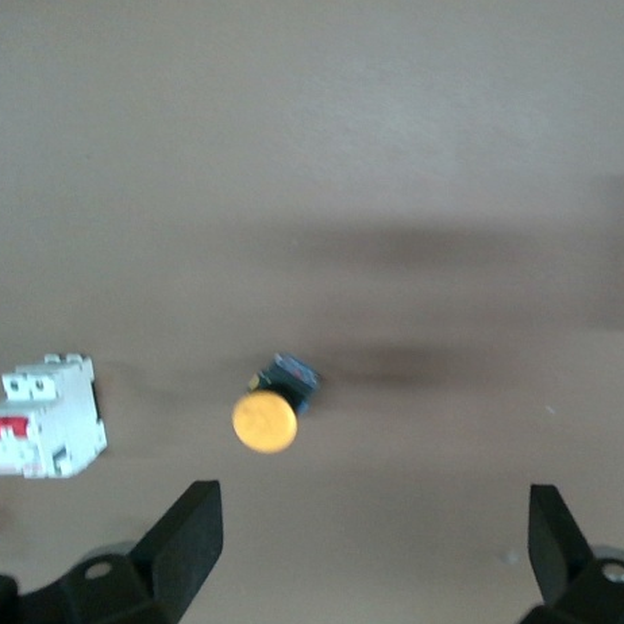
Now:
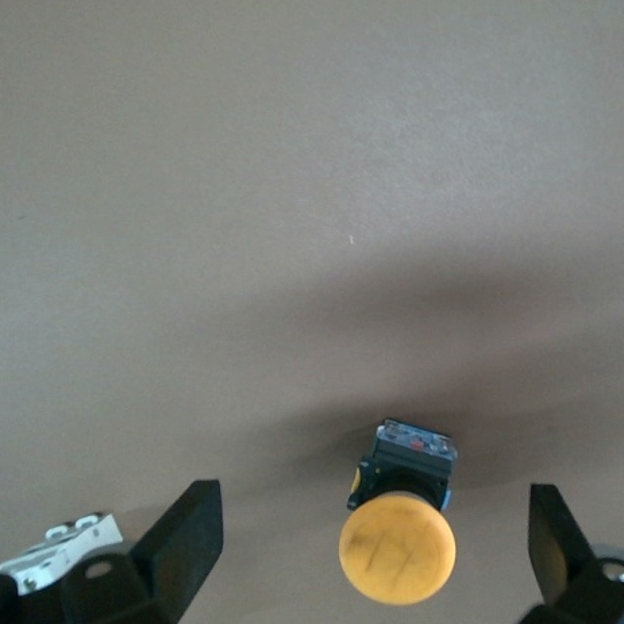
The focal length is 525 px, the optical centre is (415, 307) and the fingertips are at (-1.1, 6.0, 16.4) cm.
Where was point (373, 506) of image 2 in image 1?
[258, 396]
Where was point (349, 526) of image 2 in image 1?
[242, 401]
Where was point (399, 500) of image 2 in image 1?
[273, 397]
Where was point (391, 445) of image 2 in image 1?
[281, 370]
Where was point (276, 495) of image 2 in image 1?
[202, 378]
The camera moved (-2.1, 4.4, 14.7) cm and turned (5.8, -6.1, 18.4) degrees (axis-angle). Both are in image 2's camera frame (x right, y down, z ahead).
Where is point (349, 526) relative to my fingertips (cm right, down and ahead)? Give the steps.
Match in image 1: (242, 401)
Lens distortion: small, but there's too little parallax to triangulate reliably
Estimated depth ≈ 17.2 cm
Right of the camera = (x - centre x) · depth / focal length = (349 - 415) · 17.2 / 525 = -2.2 cm
Down from the camera = (y - centre y) · depth / focal length = (526 - 307) · 17.2 / 525 = 7.2 cm
From the fingertips = (right, down, depth) - fingertips = (-2.2, 7.2, 17.2) - (-1.1, 6.0, 16.4) = (-1.1, 1.2, 0.8) cm
If I closed now, would that point be between the fingertips? maybe
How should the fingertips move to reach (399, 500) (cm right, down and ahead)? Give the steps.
Match in image 1: (273, 397)
Lens distortion: small
Without the rotation = (273, 397) rotated by (-5.8, 6.1, -18.4) degrees = (372, 482)
Disparity in x = 372 - 399 = -27 px
Pixels from centre = 372 - 415 = -43 px
Depth = (focal length · move right - pixels from centre · move ahead) / disparity = (525 · (-2.1) - (-43) · 14.7) / (-27) = (-1102.5 - (-632.1)) / (-27) = -470.4 / (-27) = 17.4 cm
Right of the camera = (x - centre x) · depth / focal length = (399 - 415) · 17.4 / 525 = -0.5 cm
Down from the camera = (y - centre y) · depth / focal length = (500 - 307) · 17.4 / 525 = 6.4 cm
From the fingertips = (right, down, depth) - fingertips = (-0.5, 6.4, 17.4) - (-1.1, 6.0, 16.4) = (0.6, 0.4, 1.0) cm
If I closed now, would that point be between the fingertips? maybe
